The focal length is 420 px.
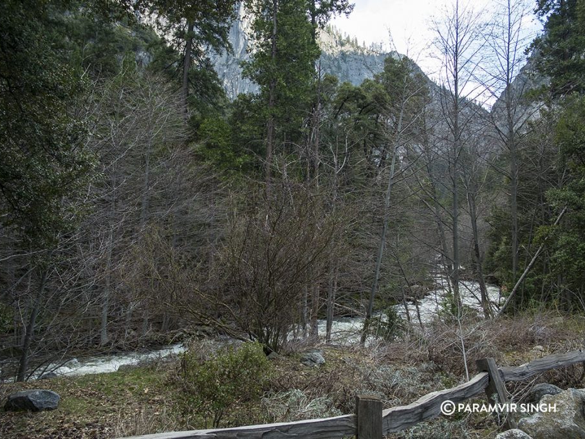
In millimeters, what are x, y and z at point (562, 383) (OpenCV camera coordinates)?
(3793, 2297, 5867)

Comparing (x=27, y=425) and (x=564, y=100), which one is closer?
(x=27, y=425)

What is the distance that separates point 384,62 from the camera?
78.3ft

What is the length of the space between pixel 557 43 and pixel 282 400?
67.6 ft

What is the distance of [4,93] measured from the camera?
5310 mm

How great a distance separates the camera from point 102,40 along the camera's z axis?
21044 mm

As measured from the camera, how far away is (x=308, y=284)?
8.11m

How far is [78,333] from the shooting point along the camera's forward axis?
9.63m

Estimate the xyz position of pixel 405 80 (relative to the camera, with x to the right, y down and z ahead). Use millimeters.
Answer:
(3423, -4208, 12715)

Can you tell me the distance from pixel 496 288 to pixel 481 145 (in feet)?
37.6

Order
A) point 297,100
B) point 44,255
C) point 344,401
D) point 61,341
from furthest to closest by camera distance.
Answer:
1. point 297,100
2. point 61,341
3. point 44,255
4. point 344,401

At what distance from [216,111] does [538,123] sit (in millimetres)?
15063

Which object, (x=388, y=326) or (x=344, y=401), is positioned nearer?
(x=344, y=401)

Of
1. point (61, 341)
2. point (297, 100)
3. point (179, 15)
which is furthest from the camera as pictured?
point (297, 100)

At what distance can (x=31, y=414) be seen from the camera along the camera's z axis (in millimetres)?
5628

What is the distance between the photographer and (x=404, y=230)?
1358cm

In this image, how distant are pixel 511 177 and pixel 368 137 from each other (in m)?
8.11

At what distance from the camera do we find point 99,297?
932 centimetres

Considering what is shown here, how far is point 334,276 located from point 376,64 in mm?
16725

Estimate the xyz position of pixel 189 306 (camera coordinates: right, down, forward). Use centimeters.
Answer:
(-190, 160, 784)

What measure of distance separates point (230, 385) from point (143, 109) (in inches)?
444

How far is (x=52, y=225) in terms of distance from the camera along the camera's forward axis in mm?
5667

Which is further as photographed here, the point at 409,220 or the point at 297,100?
the point at 297,100
